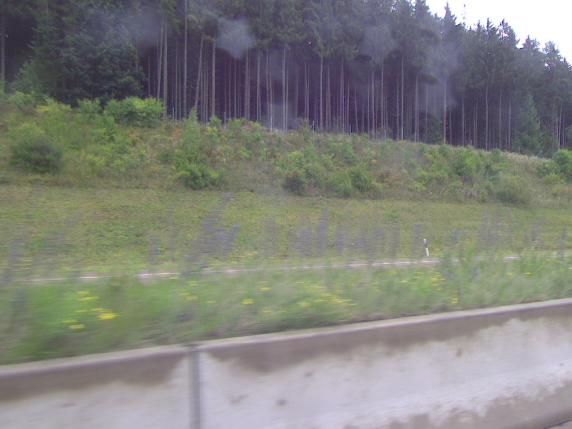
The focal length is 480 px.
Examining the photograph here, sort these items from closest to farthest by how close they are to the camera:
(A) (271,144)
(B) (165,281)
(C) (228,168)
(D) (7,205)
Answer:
(B) (165,281)
(D) (7,205)
(C) (228,168)
(A) (271,144)

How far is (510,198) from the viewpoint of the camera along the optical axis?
47752 mm

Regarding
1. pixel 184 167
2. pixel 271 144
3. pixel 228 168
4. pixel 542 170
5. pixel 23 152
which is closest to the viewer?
pixel 23 152

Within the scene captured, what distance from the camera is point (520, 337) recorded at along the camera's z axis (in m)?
3.59

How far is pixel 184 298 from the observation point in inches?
107

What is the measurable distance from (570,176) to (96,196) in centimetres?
5905

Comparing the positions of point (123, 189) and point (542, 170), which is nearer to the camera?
point (123, 189)

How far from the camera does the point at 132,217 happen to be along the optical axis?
89.2ft

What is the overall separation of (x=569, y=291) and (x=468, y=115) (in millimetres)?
80781

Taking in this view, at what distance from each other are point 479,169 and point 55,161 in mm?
39493

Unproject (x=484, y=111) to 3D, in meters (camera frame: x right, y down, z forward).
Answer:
(30.76, -15.32, 73.35)

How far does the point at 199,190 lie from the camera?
32526 mm

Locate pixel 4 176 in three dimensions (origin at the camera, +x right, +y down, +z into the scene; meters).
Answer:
(-15.75, -2.05, 27.93)

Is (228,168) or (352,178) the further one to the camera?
(352,178)

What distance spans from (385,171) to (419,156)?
9.81 meters

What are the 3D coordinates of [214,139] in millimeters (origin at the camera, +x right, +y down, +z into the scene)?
(-6177, -6240, 42325)

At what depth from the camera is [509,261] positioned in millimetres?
5785

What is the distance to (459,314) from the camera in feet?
11.2

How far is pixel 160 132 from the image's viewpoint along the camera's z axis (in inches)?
1579

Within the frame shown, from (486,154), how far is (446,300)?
66354 mm

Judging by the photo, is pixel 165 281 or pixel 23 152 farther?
pixel 23 152

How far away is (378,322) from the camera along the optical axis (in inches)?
126

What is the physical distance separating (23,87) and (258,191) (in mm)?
24229
